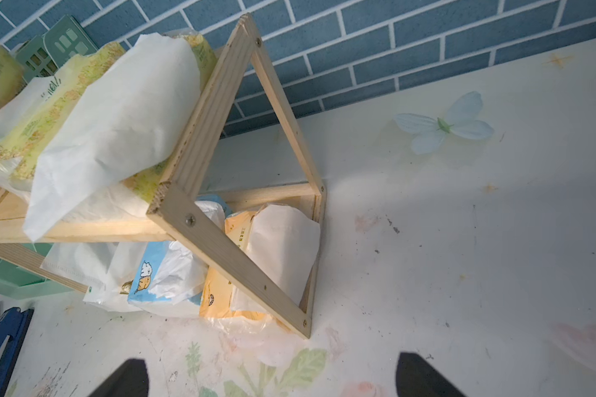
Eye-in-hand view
L/R of the white tissue sheet at pixel (118,134) w.r.t. gripper:
left
the white tissue sheet at pixel (118,134) depth along approach from the jaw tips (meters):
0.073
Hand cam up/down from the gripper's centerline for the white tissue sheet at pixel (118,134):
up
